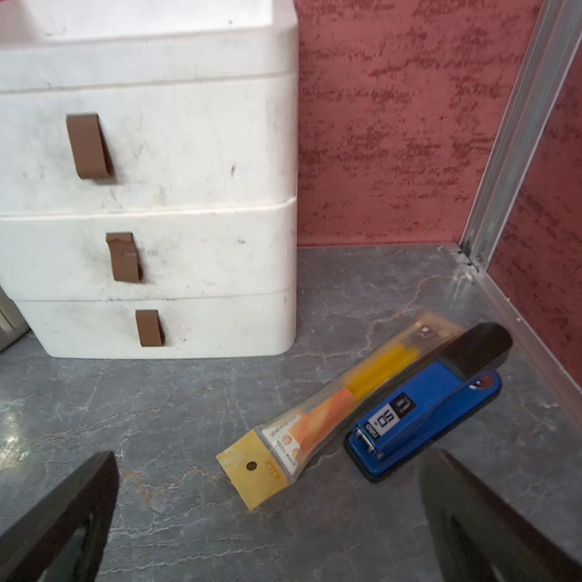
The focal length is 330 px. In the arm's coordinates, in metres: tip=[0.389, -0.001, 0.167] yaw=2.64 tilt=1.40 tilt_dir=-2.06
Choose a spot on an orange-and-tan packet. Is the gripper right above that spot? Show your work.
Orange-and-tan packet: pixel (338, 408)
Where the gripper would land: below the image
Error right in the image ≈ 0.049 m
Error up in the image ≈ 0.112 m
Image right, in the arm's axes = (cos(yaw), sin(yaw)) = (cos(2.64), sin(2.64)) = (-0.877, 0.481)
Image up, in the arm's axes = (-sin(yaw), cos(yaw)) = (-0.481, -0.877)
Move = error right · image right + error up · image up = 0.049 · (-0.877, 0.481) + 0.112 · (-0.481, -0.877) = (-0.097, -0.075) m
New position = tip + move = (0.389, -0.001) + (-0.097, -0.075) = (0.292, -0.076) m
Distance to move = √((-0.097)² + (-0.075)²) = 0.123 m
Lined up (within 0.02 m)? 0.123 ≥ 0.02, so no
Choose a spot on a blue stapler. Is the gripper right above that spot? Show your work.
Blue stapler: pixel (428, 408)
Where the gripper would land: below the image
Error right in the image ≈ 0.108 m
Error up in the image ≈ 0.094 m
Image right, in the arm's axes = (cos(yaw), sin(yaw)) = (cos(2.64), sin(2.64)) = (-0.877, 0.481)
Image up, in the arm's axes = (-sin(yaw), cos(yaw)) = (-0.481, -0.877)
Move = error right · image right + error up · image up = 0.108 · (-0.877, 0.481) + 0.094 · (-0.481, -0.877) = (-0.140, -0.030) m
New position = tip + move = (0.389, -0.001) + (-0.140, -0.030) = (0.249, -0.031) m
Distance to move = √((-0.140)² + (-0.030)²) = 0.143 m
Lined up (within 0.02 m)? 0.143 ≥ 0.02, so no
